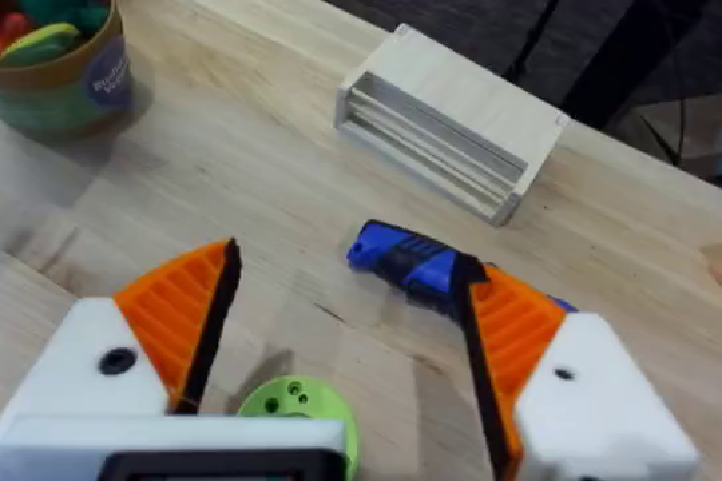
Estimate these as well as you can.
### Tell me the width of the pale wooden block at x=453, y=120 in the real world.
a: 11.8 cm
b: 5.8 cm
a

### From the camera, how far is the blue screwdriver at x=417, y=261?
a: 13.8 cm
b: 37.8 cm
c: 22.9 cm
b

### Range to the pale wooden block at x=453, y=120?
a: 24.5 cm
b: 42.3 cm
b

